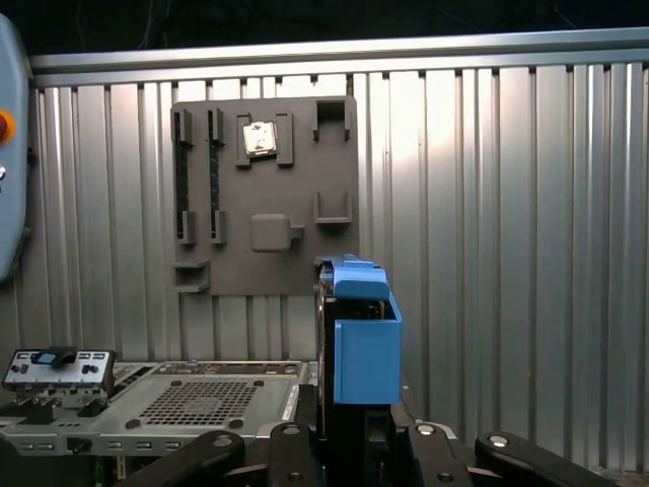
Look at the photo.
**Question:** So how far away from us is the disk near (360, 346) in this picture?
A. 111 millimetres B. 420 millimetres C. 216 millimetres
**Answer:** A. 111 millimetres

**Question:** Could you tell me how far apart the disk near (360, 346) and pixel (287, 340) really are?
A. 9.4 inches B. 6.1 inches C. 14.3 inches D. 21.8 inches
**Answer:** C. 14.3 inches

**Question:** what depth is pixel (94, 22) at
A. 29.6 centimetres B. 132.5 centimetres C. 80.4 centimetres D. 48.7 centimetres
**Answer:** B. 132.5 centimetres

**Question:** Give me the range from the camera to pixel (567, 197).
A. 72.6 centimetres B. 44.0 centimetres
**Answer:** B. 44.0 centimetres

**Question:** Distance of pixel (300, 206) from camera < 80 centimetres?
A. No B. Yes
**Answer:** B. Yes

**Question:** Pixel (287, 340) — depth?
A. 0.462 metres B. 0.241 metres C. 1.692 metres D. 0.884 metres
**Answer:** A. 0.462 metres

